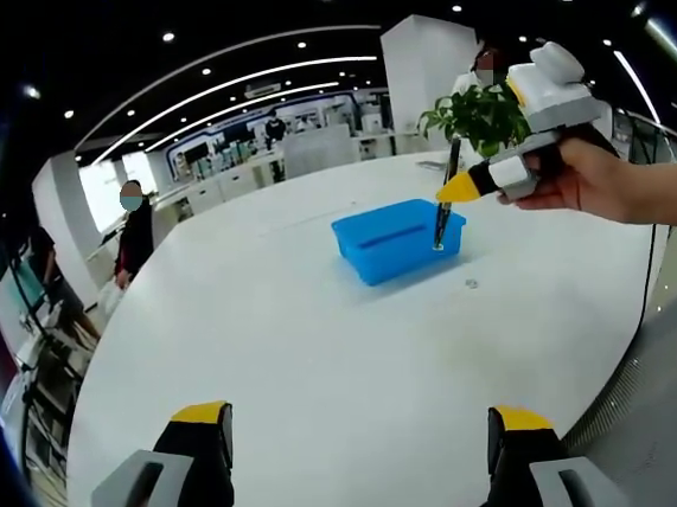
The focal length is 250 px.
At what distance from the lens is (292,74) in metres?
4.197

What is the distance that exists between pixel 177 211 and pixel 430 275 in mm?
3949

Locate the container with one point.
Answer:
(390,243)

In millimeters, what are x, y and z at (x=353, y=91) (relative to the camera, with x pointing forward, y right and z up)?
(4623, 240, 3532)

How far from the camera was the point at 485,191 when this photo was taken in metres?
0.188

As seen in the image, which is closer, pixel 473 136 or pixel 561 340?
pixel 561 340

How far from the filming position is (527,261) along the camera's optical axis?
0.295m

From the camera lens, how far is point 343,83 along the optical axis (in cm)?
450.5

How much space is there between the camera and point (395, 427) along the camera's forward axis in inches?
6.28

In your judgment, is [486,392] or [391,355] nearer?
[486,392]

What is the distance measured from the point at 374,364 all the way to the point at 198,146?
17.714 feet

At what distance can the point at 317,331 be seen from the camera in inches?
10.68

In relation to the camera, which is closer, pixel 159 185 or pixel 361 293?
pixel 361 293

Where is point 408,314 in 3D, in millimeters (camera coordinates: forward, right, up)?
(263, 77, -67)

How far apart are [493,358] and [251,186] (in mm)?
2640

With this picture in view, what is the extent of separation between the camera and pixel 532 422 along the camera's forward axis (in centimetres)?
5.9

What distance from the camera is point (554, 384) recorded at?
0.455 feet

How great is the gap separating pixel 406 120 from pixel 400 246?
3.302m
